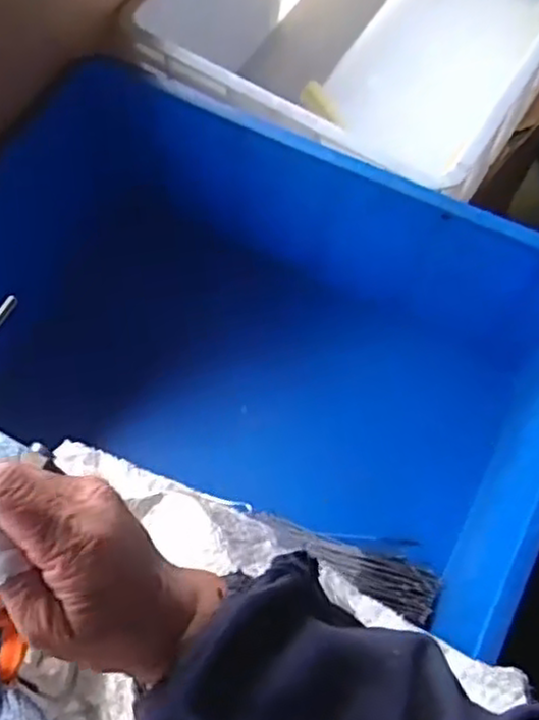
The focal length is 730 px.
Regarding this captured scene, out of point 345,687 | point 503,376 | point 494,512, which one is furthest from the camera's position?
point 503,376

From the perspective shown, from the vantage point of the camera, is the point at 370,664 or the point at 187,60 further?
the point at 187,60

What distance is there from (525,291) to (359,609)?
1.216 ft

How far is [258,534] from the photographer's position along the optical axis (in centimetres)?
53.2

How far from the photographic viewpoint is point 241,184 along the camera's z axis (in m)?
0.791

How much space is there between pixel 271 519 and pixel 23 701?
15.78 inches

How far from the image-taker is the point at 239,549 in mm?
501

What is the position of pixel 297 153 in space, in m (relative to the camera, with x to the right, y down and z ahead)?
(0.027, -0.205, 0.738)

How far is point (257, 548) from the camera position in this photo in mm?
519

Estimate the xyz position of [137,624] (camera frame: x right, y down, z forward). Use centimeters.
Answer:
(-5.4, 10.7, 29.3)

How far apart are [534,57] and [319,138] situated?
10.30 inches

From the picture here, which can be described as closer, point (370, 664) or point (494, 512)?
point (370, 664)

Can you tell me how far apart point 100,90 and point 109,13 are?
0.115 metres

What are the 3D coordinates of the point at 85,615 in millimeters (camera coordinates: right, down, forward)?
(-70, 97, 274)

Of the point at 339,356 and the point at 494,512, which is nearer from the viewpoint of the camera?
the point at 494,512

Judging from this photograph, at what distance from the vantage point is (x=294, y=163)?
29.40 inches

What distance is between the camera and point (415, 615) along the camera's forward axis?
73.5 centimetres

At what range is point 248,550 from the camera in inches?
20.05

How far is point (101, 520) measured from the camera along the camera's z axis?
277mm

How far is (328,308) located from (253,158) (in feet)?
0.715

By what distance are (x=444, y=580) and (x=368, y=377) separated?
0.278 m

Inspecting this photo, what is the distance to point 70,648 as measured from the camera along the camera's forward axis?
0.904 ft

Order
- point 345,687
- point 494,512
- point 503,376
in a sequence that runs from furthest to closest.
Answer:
point 503,376 > point 494,512 > point 345,687
